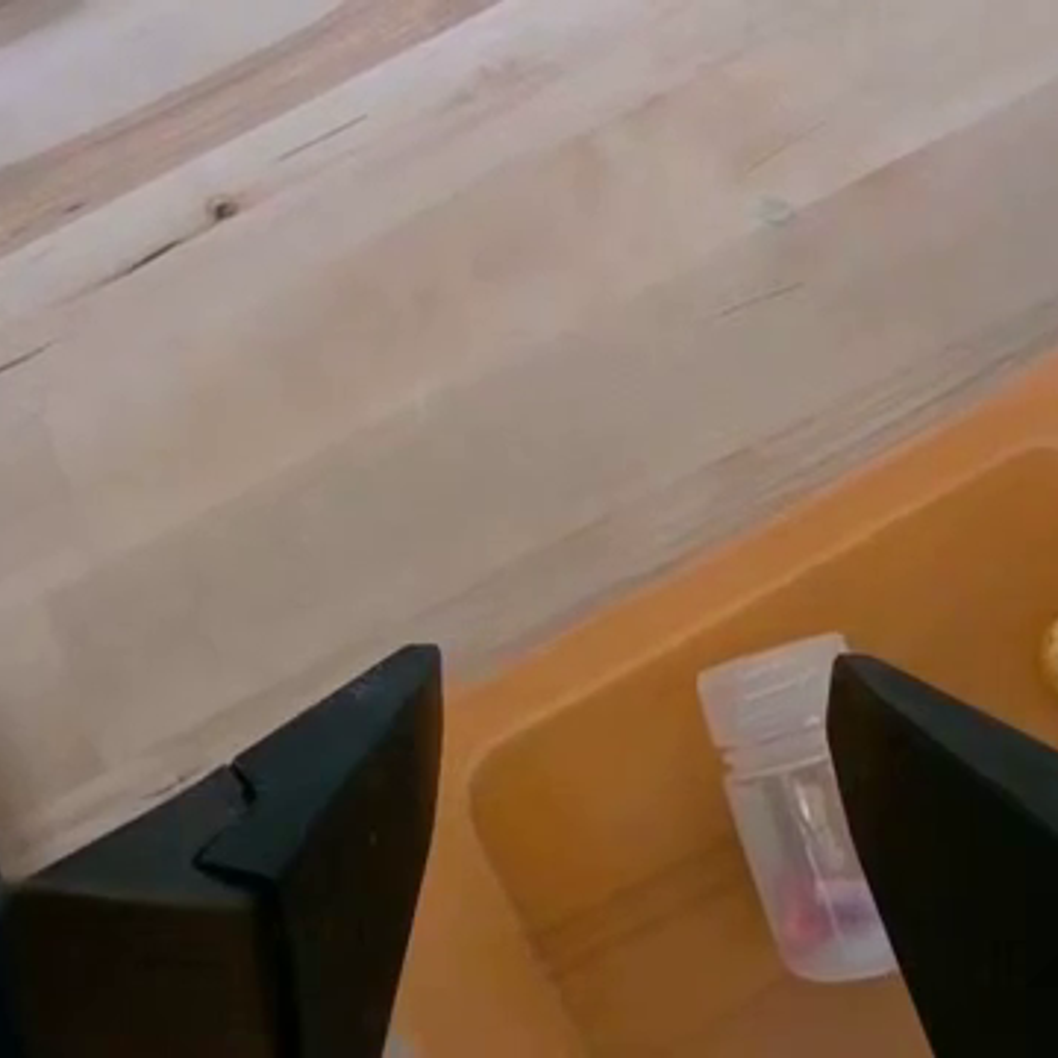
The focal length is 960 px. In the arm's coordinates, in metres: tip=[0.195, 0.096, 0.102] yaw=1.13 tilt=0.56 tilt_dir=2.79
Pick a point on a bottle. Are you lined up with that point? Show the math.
Bottle: pixel (768, 689)
Spot straight below the gripper: (636, 721)
Error right in the image: about 0.026 m
Error up in the image: about 0.006 m
Image right, in the arm's axes = (cos(yaw), sin(yaw)) = (cos(1.13), sin(1.13)) = (0.427, 0.904)
Image up, in the arm's axes = (-sin(yaw), cos(yaw)) = (-0.904, 0.427)
Move = error right * image right + error up * image up = 0.026 * (0.427, 0.904) + 0.006 * (-0.904, 0.427) = (0.006, 0.026) m
Target = tip + move = (0.195, 0.096) + (0.006, 0.026) = (0.201, 0.122) m
Distance to move = sqrt(0.006^2 + 0.026^2) = 0.027 m
Lined up (within 0.02 m)? 0.027 >= 0.02, so no
